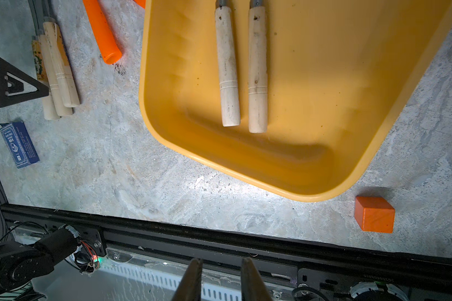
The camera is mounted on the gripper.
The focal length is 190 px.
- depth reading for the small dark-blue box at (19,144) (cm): 41.3
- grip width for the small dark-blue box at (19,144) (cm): 5.4
